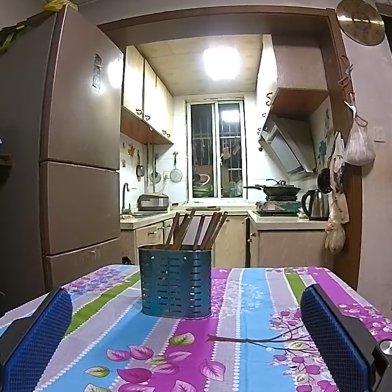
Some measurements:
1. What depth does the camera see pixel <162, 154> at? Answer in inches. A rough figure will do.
149 in.
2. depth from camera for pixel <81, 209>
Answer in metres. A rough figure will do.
1.13 m.
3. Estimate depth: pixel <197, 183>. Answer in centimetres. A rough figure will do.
387 cm.
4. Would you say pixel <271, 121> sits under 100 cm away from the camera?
No.
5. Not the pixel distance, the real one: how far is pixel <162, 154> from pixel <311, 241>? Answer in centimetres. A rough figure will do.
253 cm.
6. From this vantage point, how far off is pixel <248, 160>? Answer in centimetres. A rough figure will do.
375 cm.
